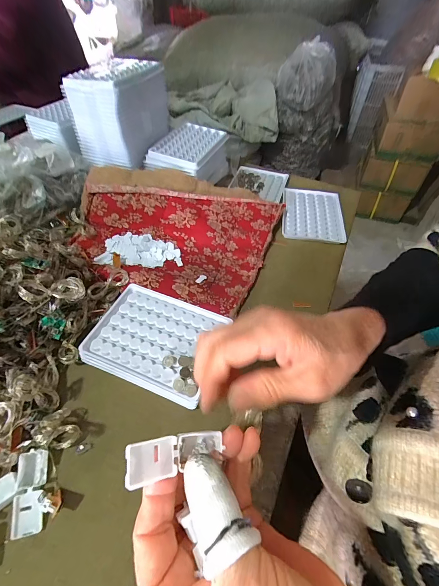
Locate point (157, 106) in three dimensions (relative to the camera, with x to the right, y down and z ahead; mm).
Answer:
(-98, -297, 456)

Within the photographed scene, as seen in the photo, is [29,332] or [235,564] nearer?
[235,564]

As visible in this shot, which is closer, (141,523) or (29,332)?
(141,523)

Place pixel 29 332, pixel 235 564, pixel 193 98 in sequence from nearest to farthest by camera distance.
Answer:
pixel 235 564 → pixel 29 332 → pixel 193 98

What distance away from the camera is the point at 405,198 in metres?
1.661

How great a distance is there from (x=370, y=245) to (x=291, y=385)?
1.484 m

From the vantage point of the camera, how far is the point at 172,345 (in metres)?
0.289

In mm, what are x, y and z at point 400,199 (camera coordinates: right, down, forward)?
(1058, -547, 1669)

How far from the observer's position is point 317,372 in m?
0.186

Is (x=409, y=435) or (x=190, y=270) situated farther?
(x=190, y=270)

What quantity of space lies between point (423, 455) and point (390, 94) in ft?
9.405

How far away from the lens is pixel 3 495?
21.6cm

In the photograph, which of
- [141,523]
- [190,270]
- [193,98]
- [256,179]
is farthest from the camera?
[193,98]

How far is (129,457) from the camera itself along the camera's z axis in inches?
5.53

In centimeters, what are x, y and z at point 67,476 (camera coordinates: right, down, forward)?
(-12.4, 15.0, 23.4)

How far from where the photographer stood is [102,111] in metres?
0.393

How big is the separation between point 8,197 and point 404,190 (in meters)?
1.868

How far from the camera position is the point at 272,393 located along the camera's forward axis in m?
0.188

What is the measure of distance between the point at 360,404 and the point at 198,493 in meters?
0.226

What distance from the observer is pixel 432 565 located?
0.164m

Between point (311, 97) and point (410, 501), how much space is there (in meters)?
1.623

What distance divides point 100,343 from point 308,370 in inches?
8.08

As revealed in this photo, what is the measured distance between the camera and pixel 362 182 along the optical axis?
1.616 metres
